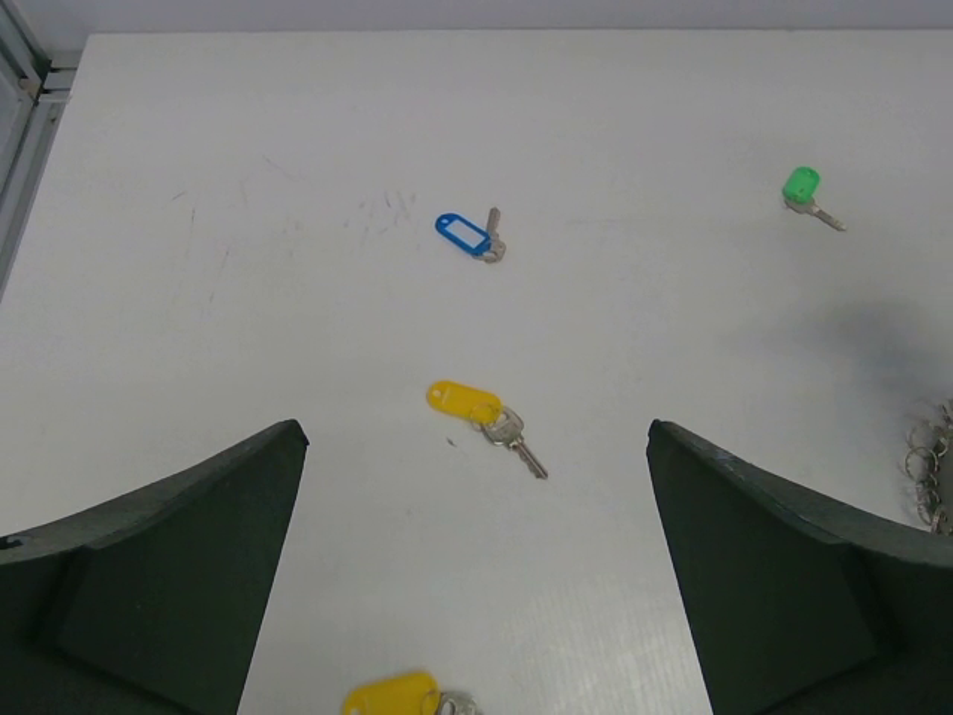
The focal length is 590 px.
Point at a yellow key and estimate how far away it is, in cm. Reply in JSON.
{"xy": [468, 402], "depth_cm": 36.9}
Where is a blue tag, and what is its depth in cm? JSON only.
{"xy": [465, 234], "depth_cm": 43.6}
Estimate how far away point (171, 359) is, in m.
0.376
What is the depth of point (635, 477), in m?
0.359
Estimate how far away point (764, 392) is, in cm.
39.4
